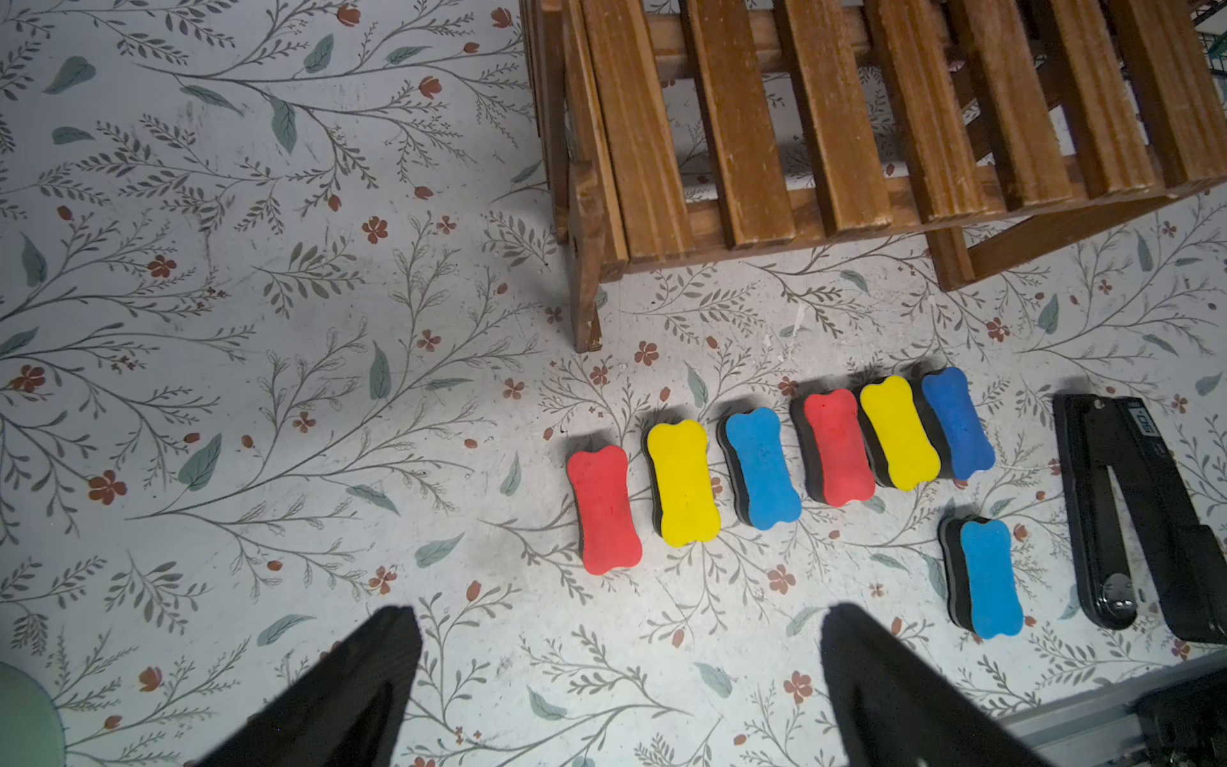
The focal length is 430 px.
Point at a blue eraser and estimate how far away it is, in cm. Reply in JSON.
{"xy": [948, 395], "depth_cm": 29.4}
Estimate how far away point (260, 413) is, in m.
0.26
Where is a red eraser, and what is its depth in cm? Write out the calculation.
Pixel: (594, 470)
Endpoints: (579, 514), (629, 505)
Size in the image = √((629 - 579)² + (514 - 505)²) = 51 px
True size ≈ 3.1 cm
Depth = focal length × true size / size in the image = 430 × 3.1 / 51 = 26.1 cm
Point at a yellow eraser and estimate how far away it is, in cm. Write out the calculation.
Pixel: (675, 443)
Endpoints: (658, 487), (711, 479)
Size in the image = √((711 - 658)² + (487 - 479)²) = 54 px
True size ≈ 3.4 cm
Depth = focal length × true size / size in the image = 430 × 3.4 / 54 = 27.1 cm
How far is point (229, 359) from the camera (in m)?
0.27
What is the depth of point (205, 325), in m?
0.27
